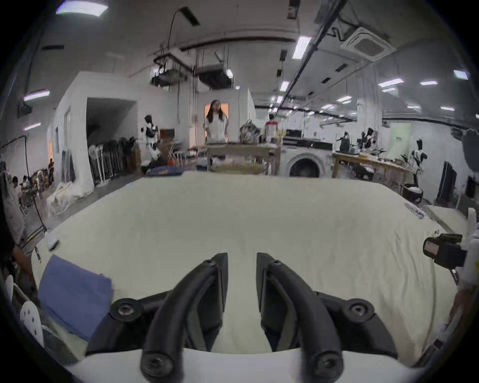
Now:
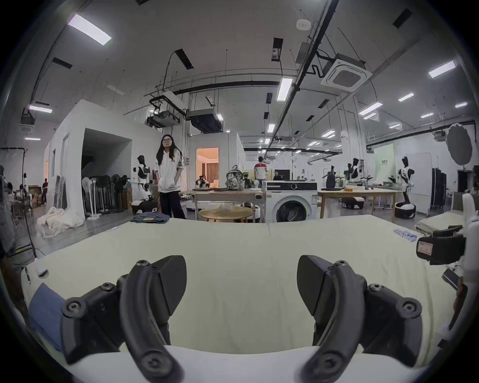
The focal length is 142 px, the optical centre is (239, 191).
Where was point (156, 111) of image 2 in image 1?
[161, 70]
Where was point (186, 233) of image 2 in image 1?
[204, 184]
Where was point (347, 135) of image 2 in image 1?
[363, 103]
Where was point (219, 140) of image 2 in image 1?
[229, 97]
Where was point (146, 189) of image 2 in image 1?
[154, 148]
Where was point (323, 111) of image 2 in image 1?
[341, 75]
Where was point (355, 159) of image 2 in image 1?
[369, 129]
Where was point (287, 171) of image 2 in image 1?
[299, 132]
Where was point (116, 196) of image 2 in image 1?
[124, 159]
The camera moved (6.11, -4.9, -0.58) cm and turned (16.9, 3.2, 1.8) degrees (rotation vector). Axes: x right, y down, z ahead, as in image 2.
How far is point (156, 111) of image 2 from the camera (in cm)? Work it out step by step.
Same point in image 1: (161, 70)
Lens distortion: too large to triangulate
Estimated depth ≈ 454.3 cm
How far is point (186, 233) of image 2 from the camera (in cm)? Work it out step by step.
Same point in image 1: (204, 184)
Lens distortion: small
Corrected for the turn = (204, 184) rotated by (-16.9, -3.2, -1.8) degrees = (195, 228)
Disparity in x = 195 - 186 = 9 px, too small to triangulate
Estimated depth ≈ 76.4 cm
